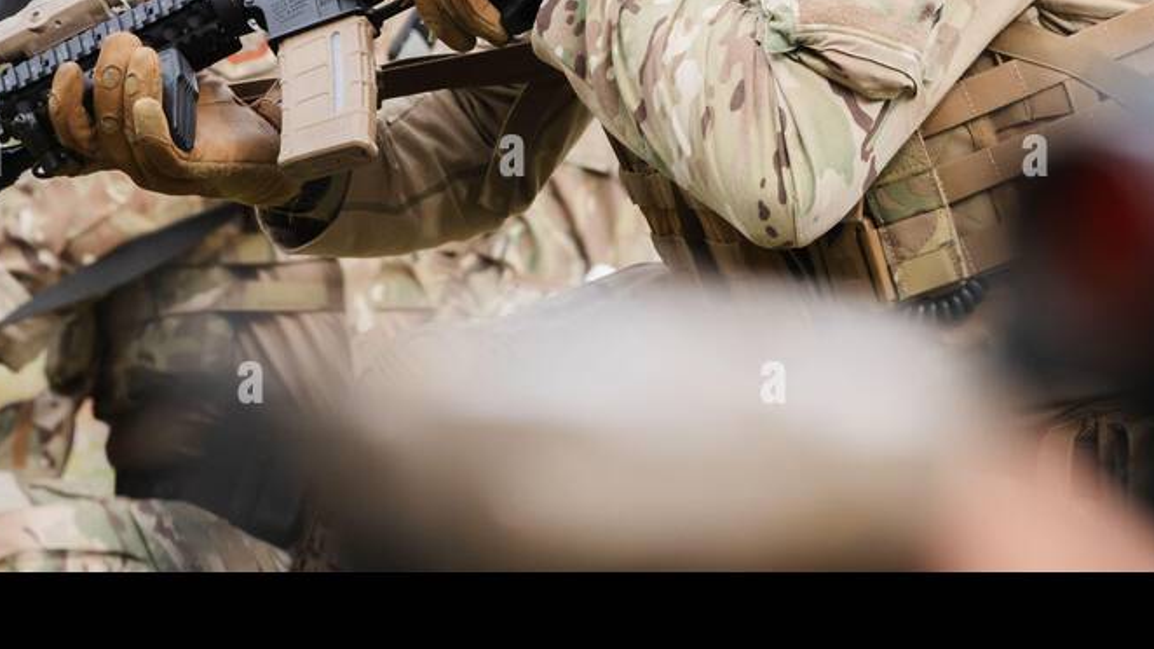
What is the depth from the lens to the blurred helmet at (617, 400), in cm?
91.2
